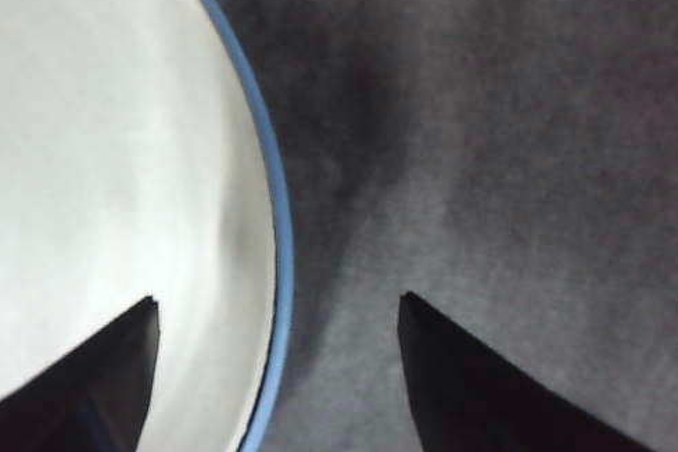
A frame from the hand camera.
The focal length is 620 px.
[request] Give the sideways, vertical and forward/back distances from the fingertips to the white plate at (15, 154).
[reply] left by 7 cm / up by 2 cm / forward by 5 cm
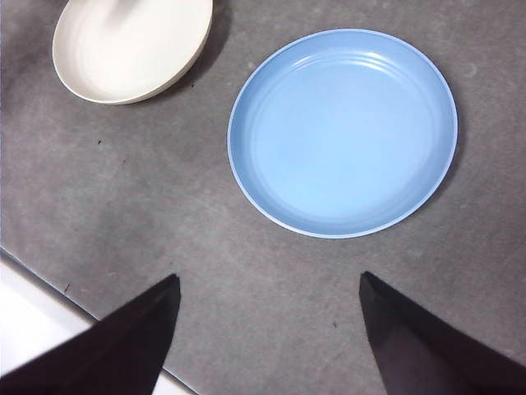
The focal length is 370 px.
[request] Give the sideways, vertical and forward/back distances from the fingertips to the white plate at (131, 46).
[reply] left by 16 cm / up by 8 cm / forward by 36 cm
